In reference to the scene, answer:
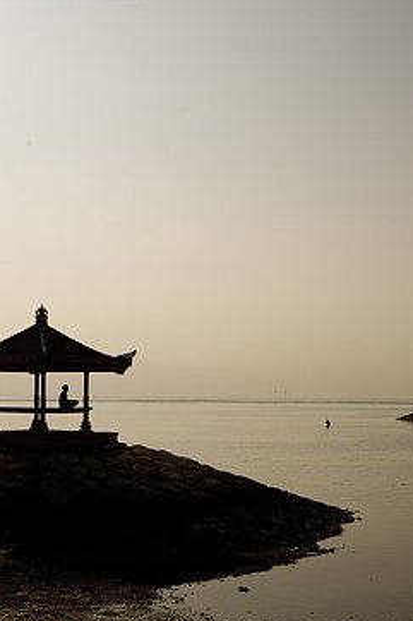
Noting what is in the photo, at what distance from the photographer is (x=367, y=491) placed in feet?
132

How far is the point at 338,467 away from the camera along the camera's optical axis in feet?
185

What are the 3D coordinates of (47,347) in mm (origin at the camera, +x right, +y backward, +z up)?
(-5098, -27381, -1220)

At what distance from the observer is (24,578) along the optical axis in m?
17.3

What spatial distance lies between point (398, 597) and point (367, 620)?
7.64ft

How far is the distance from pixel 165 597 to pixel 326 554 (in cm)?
675

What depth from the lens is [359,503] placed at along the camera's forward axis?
35.0m

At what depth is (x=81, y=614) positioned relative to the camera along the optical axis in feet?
48.0

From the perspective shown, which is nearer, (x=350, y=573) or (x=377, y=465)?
(x=350, y=573)

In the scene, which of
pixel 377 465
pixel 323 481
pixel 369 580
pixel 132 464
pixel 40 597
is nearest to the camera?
pixel 40 597

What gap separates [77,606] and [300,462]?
4736 cm

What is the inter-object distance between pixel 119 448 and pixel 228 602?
12433mm

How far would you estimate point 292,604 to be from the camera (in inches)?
639

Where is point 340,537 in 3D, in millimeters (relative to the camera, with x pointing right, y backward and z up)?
(4041, -25111, -6878)

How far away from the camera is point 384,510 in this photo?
32.8 meters

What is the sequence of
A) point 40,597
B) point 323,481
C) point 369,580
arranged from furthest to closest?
point 323,481 → point 369,580 → point 40,597

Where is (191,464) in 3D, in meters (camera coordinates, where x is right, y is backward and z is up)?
(-0.54, -29.10, -5.33)

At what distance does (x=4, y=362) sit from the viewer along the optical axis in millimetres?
27644

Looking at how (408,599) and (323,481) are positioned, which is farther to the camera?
(323,481)

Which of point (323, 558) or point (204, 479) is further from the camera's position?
point (204, 479)

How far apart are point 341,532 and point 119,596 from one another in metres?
11.4

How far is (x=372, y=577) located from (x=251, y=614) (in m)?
4.85

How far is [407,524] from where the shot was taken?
2888cm
